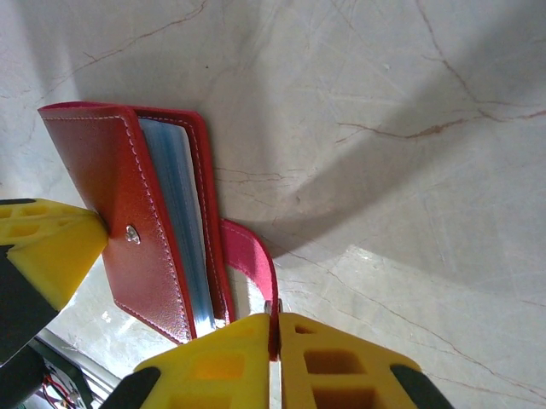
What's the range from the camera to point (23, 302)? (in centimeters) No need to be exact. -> 13 centimeters
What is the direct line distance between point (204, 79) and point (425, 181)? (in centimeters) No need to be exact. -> 7 centimeters
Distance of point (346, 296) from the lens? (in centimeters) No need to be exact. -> 12 centimeters
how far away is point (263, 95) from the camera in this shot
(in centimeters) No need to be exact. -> 10 centimeters
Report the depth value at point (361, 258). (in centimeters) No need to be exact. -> 11 centimeters
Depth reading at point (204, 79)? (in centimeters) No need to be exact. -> 11 centimeters
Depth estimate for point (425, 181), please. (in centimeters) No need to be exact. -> 9 centimeters
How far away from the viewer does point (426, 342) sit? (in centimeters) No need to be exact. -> 11 centimeters
